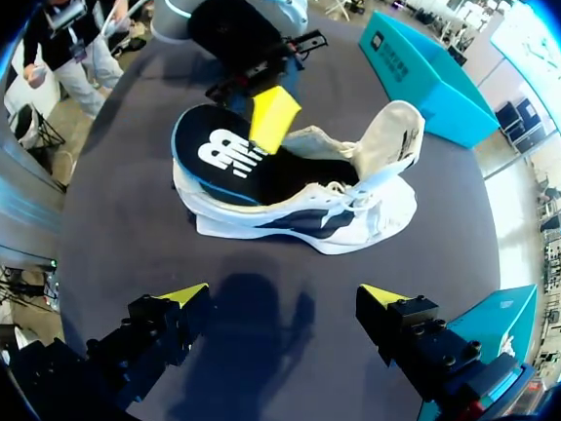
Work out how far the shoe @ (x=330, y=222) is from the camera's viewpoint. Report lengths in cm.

about 19.7 centimetres

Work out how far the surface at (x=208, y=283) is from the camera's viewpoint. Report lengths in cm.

about 22.0 centimetres

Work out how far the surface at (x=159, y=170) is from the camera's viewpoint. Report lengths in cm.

about 25.2 centimetres

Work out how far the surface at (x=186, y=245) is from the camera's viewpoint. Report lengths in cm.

about 22.9 centimetres

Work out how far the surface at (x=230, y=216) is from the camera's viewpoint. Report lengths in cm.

about 17.2 centimetres

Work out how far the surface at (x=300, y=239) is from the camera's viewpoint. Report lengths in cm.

about 25.0 centimetres

